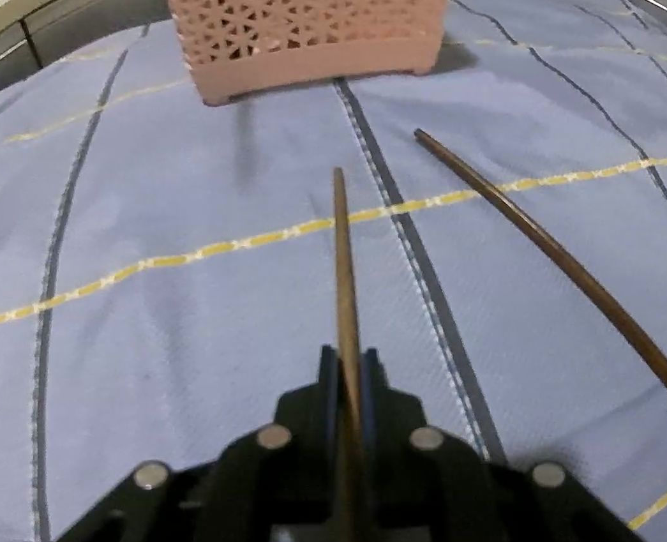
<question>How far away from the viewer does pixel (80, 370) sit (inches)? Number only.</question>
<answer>5</answer>
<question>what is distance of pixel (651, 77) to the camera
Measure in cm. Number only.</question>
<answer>24</answer>
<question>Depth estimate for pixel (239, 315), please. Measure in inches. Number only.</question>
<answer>5</answer>
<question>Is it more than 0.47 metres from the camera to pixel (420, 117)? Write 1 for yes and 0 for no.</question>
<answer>0</answer>
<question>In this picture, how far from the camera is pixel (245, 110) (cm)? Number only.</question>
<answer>21</answer>
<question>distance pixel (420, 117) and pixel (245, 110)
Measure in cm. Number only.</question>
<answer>10</answer>
